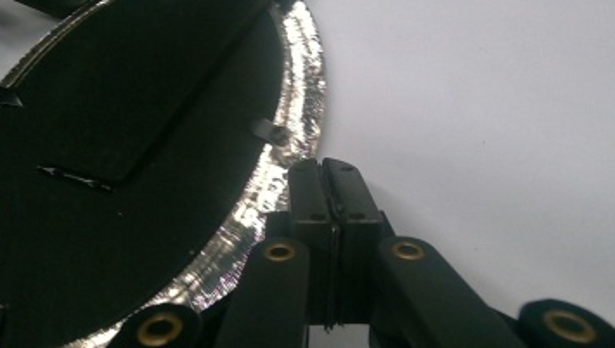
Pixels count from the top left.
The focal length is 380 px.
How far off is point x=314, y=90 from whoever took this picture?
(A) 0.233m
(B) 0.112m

(B)

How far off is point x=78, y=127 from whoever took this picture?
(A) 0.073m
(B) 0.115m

(B)

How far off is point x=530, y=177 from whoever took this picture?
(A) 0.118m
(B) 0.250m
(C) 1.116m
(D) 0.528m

(A)

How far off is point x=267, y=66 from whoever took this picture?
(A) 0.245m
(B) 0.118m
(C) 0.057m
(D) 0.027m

(B)

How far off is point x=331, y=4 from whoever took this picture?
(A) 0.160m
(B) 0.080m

(A)

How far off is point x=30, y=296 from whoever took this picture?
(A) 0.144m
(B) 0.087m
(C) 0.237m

(B)

